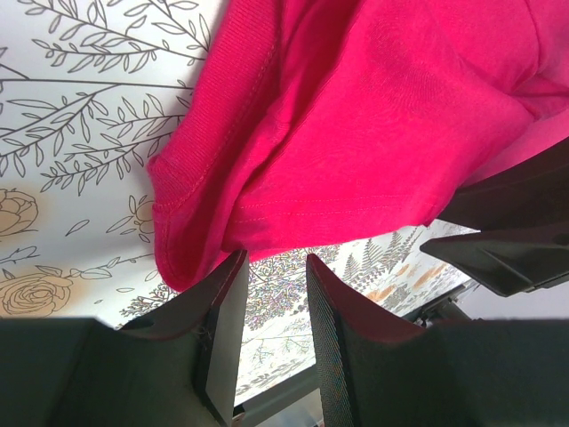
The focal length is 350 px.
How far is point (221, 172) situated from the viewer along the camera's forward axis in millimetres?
125

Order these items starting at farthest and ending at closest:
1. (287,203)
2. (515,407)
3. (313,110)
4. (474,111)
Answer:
(474,111) → (287,203) → (313,110) → (515,407)

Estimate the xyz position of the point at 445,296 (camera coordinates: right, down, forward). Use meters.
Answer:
(0.349, 0.165, 0.717)

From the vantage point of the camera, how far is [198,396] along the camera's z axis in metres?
0.064

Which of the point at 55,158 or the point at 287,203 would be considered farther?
the point at 287,203

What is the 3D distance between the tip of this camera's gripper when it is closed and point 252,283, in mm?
66

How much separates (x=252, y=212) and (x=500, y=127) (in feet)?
0.572

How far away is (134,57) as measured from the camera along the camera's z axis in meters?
0.093

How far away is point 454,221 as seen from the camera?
0.913 feet

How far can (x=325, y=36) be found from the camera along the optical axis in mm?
106

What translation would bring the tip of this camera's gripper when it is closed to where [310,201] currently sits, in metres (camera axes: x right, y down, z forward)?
(0.017, -0.025, 0.015)

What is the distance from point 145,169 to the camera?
0.117m

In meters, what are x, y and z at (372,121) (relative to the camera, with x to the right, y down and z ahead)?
(0.040, -0.041, 0.149)

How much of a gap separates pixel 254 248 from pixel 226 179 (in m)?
0.041

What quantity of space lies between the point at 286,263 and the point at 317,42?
0.140 m

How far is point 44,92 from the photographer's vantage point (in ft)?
0.282

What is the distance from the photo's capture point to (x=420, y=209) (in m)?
0.232

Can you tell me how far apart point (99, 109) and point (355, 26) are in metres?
0.077

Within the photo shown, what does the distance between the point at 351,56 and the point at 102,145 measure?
81mm

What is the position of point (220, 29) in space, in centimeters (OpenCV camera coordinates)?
(-1.6, -5.4, 9.9)

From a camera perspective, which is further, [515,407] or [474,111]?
[474,111]

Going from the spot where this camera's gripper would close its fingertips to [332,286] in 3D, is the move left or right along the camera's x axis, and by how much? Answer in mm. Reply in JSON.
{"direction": "right", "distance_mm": 18}

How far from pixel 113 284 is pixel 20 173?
0.063 metres

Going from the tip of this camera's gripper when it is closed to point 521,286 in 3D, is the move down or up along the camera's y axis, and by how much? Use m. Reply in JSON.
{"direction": "down", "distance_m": 0.033}

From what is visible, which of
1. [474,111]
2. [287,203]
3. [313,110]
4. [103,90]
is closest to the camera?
[103,90]

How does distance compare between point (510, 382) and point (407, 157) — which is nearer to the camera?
point (510, 382)

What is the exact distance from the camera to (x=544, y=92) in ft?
0.872
